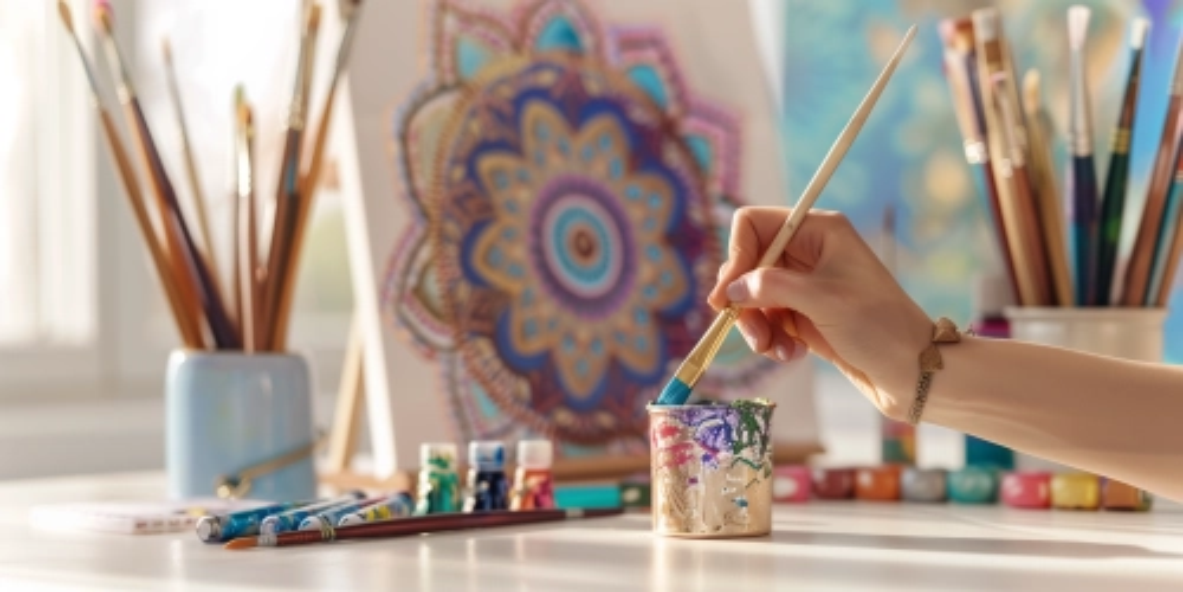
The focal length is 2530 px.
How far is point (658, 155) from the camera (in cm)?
166.3
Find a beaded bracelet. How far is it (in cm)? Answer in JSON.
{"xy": [931, 365], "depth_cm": 121.4}
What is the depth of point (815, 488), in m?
1.488
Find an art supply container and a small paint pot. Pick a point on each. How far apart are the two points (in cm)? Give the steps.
Art supply container: pixel (240, 425), depth ≈ 141.6 cm
Small paint pot: pixel (710, 470), depth ≈ 122.0 cm
Gap in the image plane ≈ 25.4 cm
Depth gap = 141.6 − 122.0 = 19.6 cm
Distance = √(gap in the image plane² + depth gap²) = √(25.4² + 19.6²) = 32.1 cm
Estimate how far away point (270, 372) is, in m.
1.427
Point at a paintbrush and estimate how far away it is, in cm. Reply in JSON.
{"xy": [419, 526], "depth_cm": 124.3}
